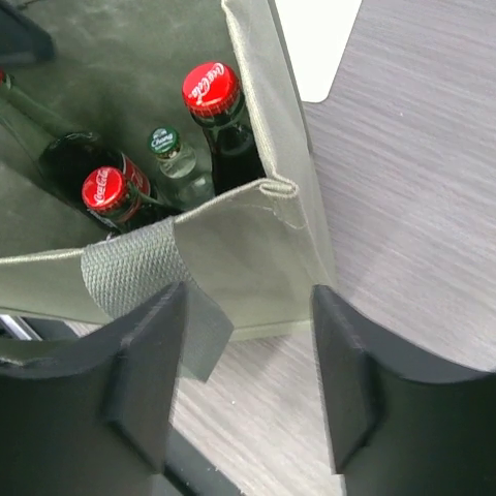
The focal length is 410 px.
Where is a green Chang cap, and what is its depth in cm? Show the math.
Pixel: (163, 140)
Edge pixels: (163, 127), (163, 153)
Size in the image = 153 - 127 = 26 px
Real size ≈ 2.2 cm
Distance = focal length × real size / size in the image = 410 × 2.2 / 26 = 34.7 cm
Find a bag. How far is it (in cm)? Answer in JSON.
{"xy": [250, 250], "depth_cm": 19.0}
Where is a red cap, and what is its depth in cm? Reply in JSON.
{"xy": [211, 87], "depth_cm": 18.6}
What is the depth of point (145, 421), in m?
0.097
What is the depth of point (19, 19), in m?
0.191
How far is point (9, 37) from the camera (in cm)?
19.1
